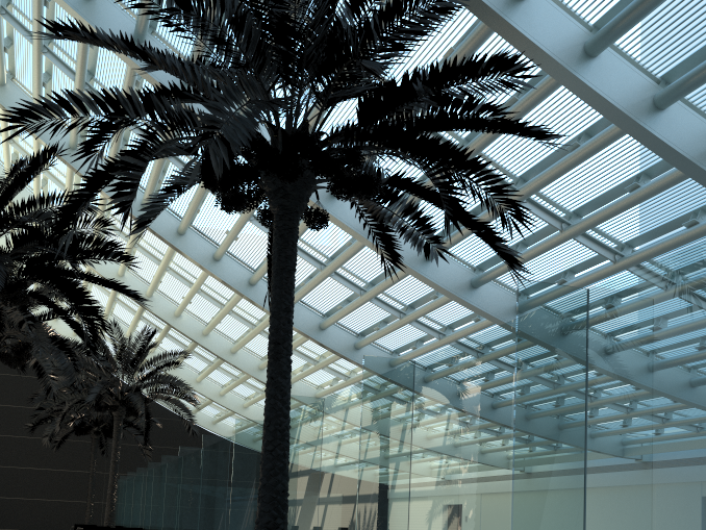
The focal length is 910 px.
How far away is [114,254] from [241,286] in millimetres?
7163

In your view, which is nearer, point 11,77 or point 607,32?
point 607,32

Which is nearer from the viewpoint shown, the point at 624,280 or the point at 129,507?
the point at 624,280

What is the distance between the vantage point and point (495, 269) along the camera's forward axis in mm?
15049

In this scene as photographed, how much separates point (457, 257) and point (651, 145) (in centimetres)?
603

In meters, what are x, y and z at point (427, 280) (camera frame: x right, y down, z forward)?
(1.27, 0.28, 15.67)

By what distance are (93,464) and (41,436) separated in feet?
12.9

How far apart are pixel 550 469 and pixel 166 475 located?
17.1 metres

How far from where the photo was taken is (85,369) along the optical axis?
25.8 metres

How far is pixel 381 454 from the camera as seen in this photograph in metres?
8.13

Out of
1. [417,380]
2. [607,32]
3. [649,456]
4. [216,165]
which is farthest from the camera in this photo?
[607,32]

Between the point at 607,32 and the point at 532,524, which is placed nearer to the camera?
the point at 532,524

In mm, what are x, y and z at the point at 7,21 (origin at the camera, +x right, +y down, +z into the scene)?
(-6321, -4376, 17648)

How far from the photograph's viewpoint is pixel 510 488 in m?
6.39

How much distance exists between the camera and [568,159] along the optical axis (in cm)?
1167

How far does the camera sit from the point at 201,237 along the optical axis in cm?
2082

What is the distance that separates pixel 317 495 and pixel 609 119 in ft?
17.7

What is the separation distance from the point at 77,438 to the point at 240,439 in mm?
25347

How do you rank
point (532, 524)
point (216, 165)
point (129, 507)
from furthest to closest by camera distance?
1. point (129, 507)
2. point (216, 165)
3. point (532, 524)

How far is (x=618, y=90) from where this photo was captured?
10.0m

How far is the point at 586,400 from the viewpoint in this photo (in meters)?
5.69

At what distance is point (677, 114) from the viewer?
1024 centimetres

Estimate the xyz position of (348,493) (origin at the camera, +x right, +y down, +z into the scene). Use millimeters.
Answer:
(-52, 2487, 9726)
